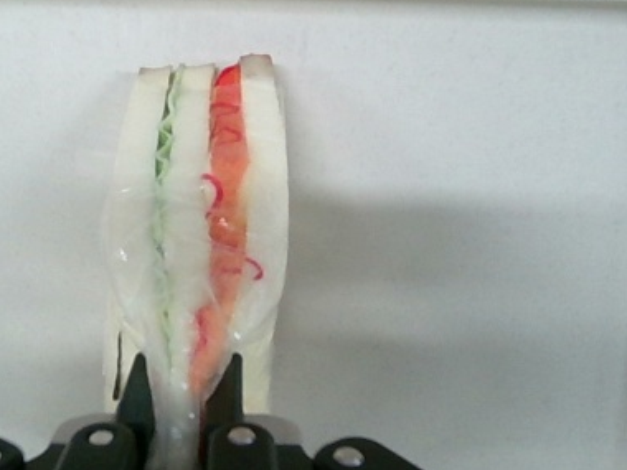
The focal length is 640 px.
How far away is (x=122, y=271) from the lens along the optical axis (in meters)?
0.160

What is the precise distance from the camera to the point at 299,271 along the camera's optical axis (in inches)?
9.42

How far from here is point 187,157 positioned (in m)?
0.181

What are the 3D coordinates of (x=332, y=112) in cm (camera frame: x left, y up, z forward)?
(-0.6, 4.4, 22.9)

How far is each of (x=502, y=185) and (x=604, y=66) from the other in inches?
2.16

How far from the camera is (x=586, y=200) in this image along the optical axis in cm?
24.7

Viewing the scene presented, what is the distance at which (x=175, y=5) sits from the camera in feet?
0.703

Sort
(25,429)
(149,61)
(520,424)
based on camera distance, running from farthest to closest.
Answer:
1. (520,424)
2. (25,429)
3. (149,61)

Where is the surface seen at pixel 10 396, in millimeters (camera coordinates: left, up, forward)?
(116, -62, 239)

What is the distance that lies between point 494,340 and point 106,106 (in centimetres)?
16.9

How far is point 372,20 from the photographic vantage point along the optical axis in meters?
0.224

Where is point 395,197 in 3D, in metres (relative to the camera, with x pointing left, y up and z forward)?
(-0.029, 0.014, 0.238)

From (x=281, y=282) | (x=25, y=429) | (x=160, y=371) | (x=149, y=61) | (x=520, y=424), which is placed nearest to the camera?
(x=160, y=371)

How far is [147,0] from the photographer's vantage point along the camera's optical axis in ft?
0.699

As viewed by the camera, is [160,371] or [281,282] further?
[281,282]

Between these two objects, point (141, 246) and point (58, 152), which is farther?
point (58, 152)

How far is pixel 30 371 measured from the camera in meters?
0.238

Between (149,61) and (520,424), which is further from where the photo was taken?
(520,424)

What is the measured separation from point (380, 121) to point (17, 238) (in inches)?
5.49

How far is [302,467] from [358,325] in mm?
128

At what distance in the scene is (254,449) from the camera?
117mm

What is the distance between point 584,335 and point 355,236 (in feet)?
0.316

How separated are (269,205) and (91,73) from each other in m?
0.092
